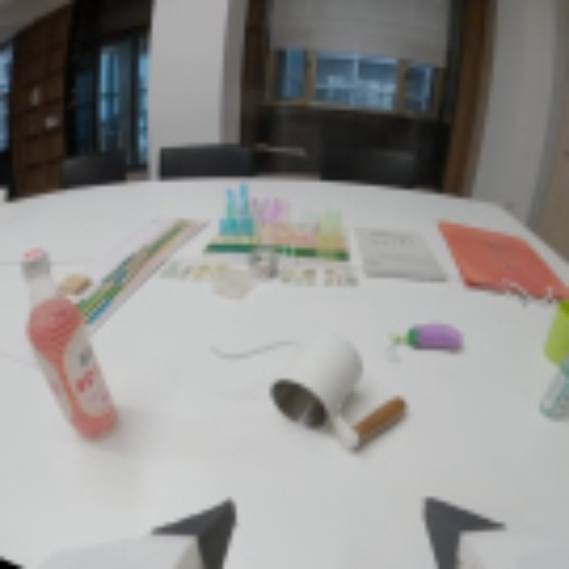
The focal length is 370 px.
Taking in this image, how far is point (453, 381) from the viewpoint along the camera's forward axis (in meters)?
0.45

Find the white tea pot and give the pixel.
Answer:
(322, 381)

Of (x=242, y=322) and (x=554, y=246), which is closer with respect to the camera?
(x=242, y=322)

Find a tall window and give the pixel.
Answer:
(356, 56)

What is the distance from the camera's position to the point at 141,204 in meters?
1.13

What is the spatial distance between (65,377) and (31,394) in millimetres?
183

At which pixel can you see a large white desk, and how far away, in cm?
(103,491), 30.0 cm

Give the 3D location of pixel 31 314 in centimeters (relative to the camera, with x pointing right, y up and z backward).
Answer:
(-24.2, -1.9, -28.8)

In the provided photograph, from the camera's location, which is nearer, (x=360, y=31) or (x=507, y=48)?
(x=507, y=48)

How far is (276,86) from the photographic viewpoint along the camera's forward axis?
14.020 ft

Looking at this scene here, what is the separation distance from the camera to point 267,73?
4194mm

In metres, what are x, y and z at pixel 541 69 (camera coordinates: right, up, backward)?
(1.928, 1.821, -1.965)

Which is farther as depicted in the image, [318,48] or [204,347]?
[318,48]

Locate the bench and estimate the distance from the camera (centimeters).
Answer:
[545, 491], 28.2 centimeters

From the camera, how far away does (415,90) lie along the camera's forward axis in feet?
13.32

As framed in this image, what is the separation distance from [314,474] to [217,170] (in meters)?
1.53

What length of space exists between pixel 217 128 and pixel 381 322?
8.143 feet

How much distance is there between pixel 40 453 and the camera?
1.075 feet

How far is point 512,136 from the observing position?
2390 mm

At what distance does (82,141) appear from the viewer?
4.79 meters

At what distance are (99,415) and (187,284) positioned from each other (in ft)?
1.14
